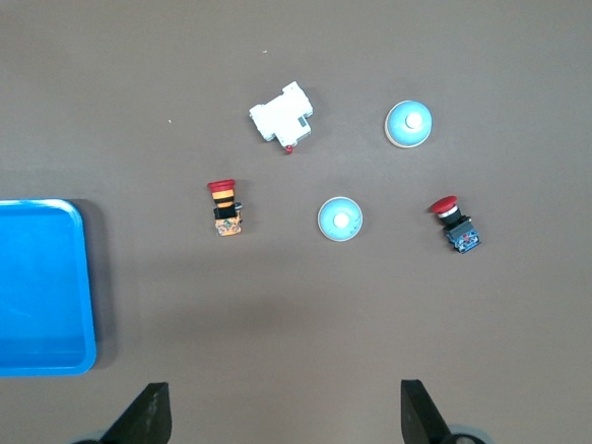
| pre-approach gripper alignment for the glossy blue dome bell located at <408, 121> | Right: 0.14 meters / up: 0.18 meters |
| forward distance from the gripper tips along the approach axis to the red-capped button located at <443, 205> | 0.39 meters |
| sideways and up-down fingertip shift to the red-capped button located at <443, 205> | Right: 0.20 meters / up: 0.07 meters |
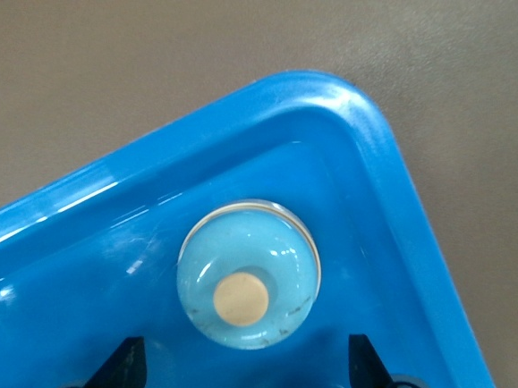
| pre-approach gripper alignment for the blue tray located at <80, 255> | Left: 0.08 meters / up: 0.04 meters |
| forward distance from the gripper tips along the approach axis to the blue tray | 0.01 meters |
